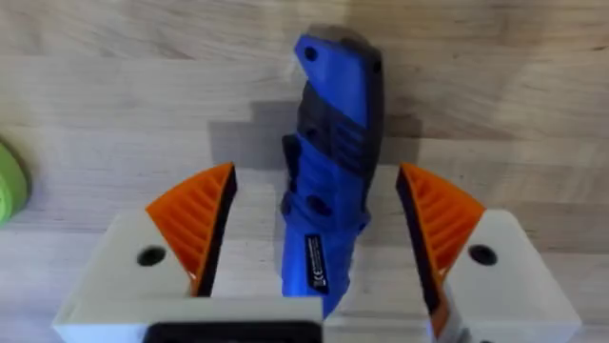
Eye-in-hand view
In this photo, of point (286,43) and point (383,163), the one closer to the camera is point (286,43).
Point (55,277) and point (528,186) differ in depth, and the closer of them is point (528,186).
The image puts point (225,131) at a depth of 0.243 metres.
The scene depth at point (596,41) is 0.211 metres.
